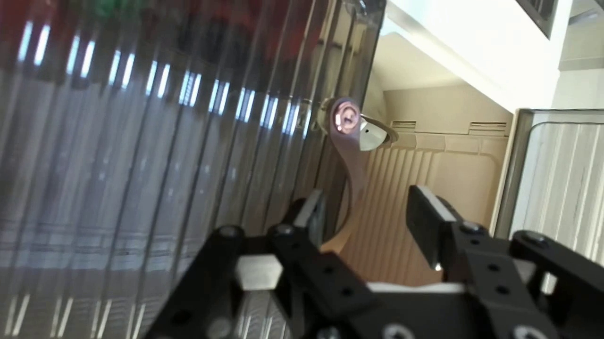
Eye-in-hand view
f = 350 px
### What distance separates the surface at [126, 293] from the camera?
Estimated at 5 inches.

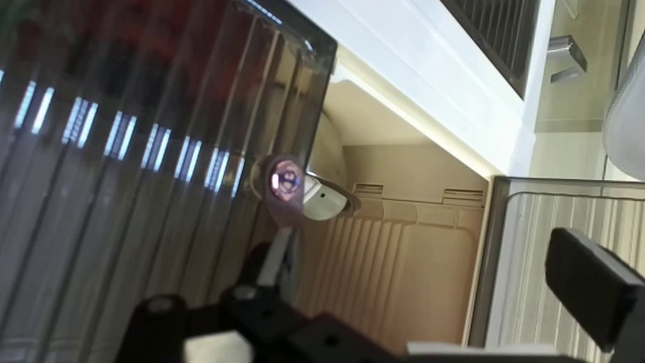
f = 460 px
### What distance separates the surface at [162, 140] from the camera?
Estimated at 6 inches.

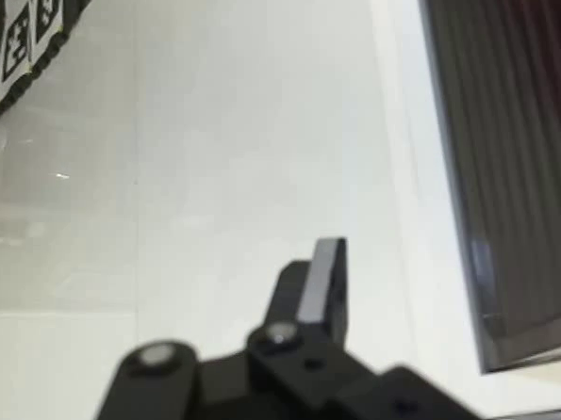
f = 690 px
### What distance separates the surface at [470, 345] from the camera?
Estimated at 10 inches.

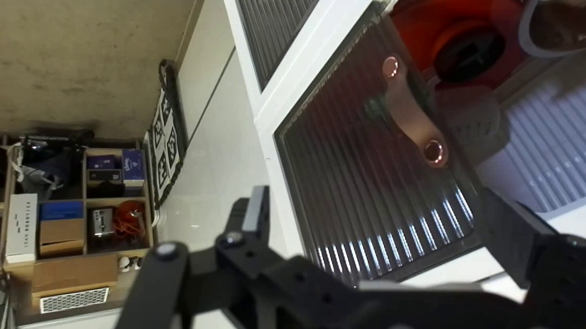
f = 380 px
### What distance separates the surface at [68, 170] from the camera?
Estimated at 100 inches.

